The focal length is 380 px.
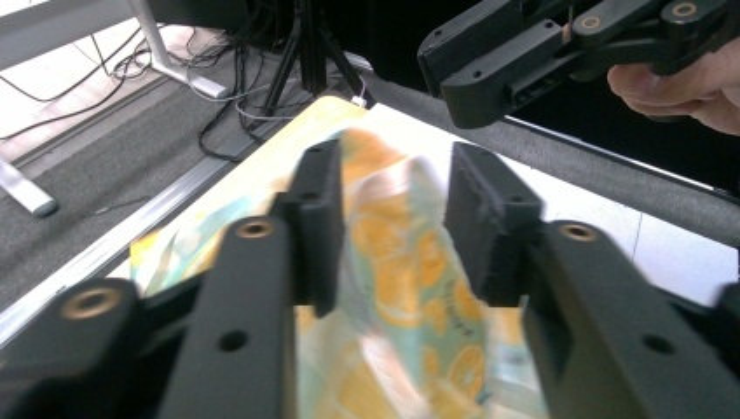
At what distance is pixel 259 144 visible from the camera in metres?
1.44

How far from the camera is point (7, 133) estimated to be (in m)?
1.37

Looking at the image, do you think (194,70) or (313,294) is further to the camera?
(194,70)

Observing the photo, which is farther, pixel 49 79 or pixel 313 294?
pixel 49 79

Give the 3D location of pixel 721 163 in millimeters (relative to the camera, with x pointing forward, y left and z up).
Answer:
(1489, -1392, 184)

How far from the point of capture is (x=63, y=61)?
5.496ft

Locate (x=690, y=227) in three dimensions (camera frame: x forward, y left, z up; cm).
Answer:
(144.2, -123.0, -7.0)

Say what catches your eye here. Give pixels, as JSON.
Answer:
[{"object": "blurred cloth", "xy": [402, 297]}]

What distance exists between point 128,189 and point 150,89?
1.907 ft

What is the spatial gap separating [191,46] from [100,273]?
1253 millimetres

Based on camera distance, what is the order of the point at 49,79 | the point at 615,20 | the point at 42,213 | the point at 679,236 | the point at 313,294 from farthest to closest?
the point at 49,79 > the point at 42,213 > the point at 679,236 > the point at 615,20 > the point at 313,294

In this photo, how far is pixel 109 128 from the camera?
1.43 metres

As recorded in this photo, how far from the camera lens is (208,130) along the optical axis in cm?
146.9

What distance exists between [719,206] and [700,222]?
0.522ft

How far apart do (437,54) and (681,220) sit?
1.76 meters

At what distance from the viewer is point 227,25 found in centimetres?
175.9

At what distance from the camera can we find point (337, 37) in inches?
64.08

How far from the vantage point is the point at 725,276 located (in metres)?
0.43
